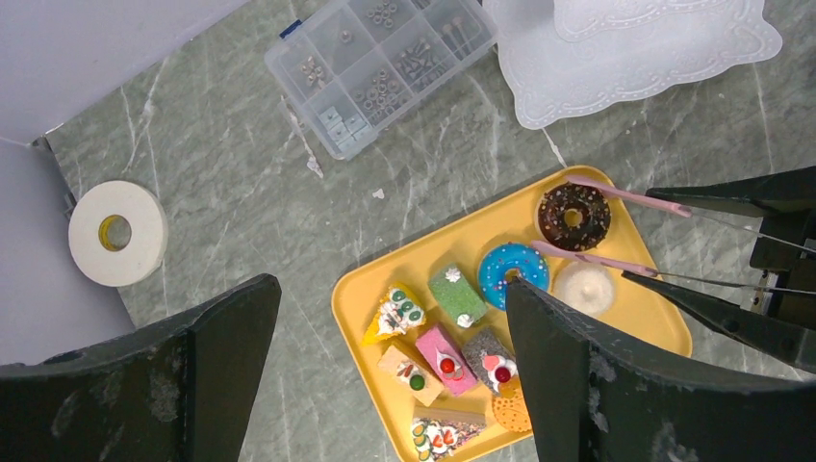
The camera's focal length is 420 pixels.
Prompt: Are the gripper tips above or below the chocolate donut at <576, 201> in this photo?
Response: below

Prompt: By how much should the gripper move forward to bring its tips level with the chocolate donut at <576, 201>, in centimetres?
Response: 19.1 cm

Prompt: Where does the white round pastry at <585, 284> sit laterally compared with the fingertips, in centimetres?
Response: right by 17.2 cm

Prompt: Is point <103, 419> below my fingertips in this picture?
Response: yes

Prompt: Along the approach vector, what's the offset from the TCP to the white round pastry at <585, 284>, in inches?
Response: 5.1 in

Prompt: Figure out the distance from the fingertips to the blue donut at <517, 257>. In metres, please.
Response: 0.270 m

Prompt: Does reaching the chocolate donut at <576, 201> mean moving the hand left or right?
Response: right

